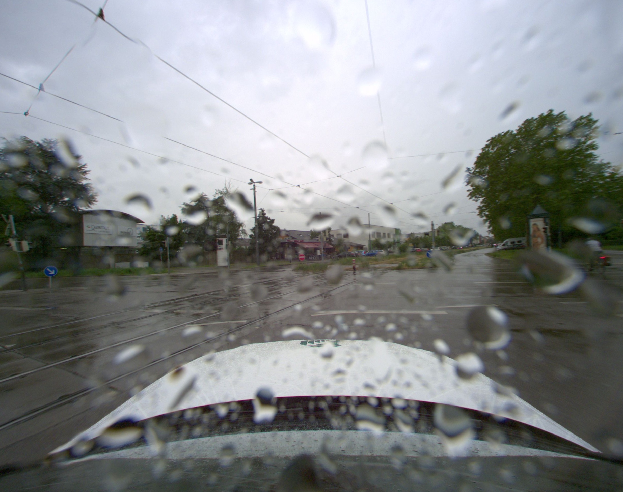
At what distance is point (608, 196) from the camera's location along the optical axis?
25458 millimetres

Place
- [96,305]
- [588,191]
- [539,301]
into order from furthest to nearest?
[588,191]
[96,305]
[539,301]

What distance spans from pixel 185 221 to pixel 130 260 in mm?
28390

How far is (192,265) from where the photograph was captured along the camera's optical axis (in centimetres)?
3998

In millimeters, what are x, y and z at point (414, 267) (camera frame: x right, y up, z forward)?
(7186, -1473, 16874)

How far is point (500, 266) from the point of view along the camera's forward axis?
15354 millimetres

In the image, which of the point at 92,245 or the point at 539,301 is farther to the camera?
the point at 92,245

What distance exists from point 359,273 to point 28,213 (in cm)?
4015

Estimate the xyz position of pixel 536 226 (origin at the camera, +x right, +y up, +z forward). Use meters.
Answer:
(22.11, 1.91, 23.49)

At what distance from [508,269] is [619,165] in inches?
1004

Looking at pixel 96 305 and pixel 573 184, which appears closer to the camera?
pixel 96 305

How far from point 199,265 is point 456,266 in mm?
36696

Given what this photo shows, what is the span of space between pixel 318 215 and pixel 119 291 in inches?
640

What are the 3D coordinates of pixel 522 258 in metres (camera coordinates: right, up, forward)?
(19.87, -1.14, 22.51)

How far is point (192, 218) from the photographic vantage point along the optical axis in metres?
64.0

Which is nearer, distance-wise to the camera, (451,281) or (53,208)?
(451,281)

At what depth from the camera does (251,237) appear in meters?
40.3

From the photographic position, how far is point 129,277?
2296 centimetres

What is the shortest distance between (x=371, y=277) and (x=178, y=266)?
36.0 metres

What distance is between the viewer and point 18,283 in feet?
44.3

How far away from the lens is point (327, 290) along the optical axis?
9.36m

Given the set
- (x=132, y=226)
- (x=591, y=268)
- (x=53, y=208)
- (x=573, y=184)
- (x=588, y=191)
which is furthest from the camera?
(x=132, y=226)

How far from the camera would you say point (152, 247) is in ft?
114
